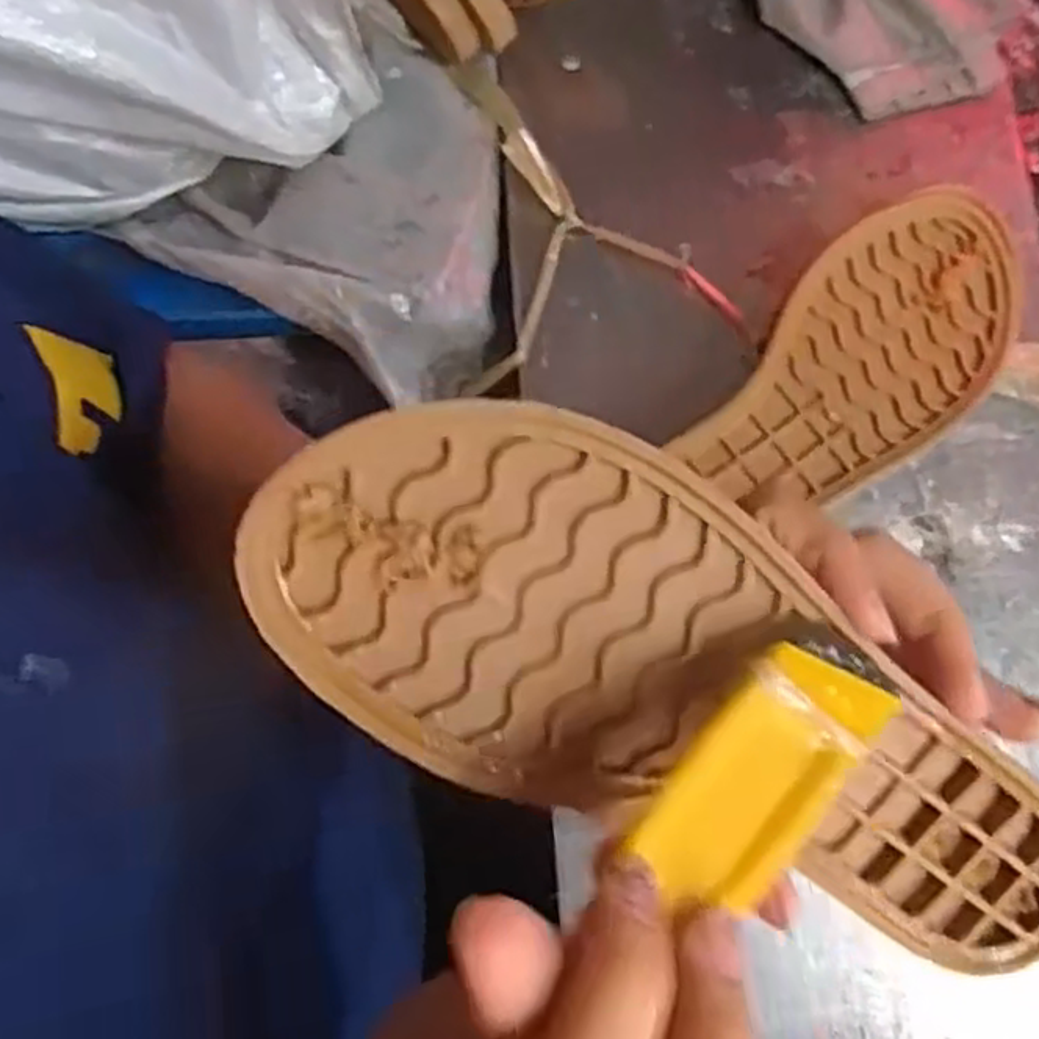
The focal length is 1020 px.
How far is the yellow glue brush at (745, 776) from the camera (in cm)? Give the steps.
Edges: (848, 651), (669, 904)
True span across the view ≈ 6.7 cm
Apparent span = √((848 − 669)² + (904 − 651)²) = 310 px
Depth = focal length × true span ÷ apparent span = 1020 × 6.7 ÷ 310 = 22.0 cm
